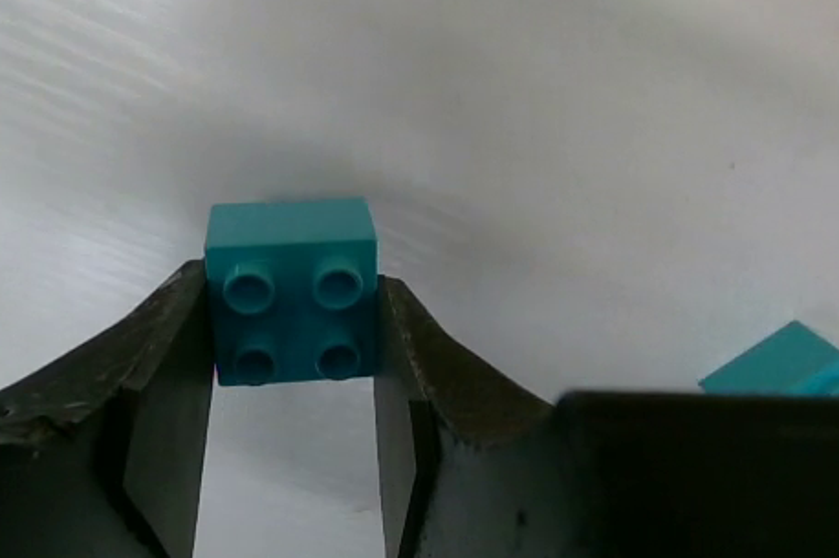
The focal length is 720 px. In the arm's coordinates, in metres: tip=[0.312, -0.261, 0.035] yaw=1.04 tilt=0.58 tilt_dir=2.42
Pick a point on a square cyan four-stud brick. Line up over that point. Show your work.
Square cyan four-stud brick: at (290, 266)
Spot straight below the gripper: (294, 290)
Error right in the picture ~ -0.002 m
Error up in the picture ~ 0.009 m
Picture right, in the arm's axes = (cos(yaw), sin(yaw)) = (cos(1.04), sin(1.04)) = (0.506, 0.862)
Picture up, in the arm's axes = (-sin(yaw), cos(yaw)) = (-0.862, 0.506)
Move = error right * picture right + error up * picture up = -0.002 * (0.506, 0.862) + 0.009 * (-0.862, 0.506) = (-0.009, 0.003) m
Goal = tip + move = (0.312, -0.261) + (-0.009, 0.003) = (0.303, -0.258) m
Length of the move = sqrt((-0.009)**2 + 0.003**2) = 0.009 m
Already lined up (within 0.02 m)? 0.009 < 0.02, so yes
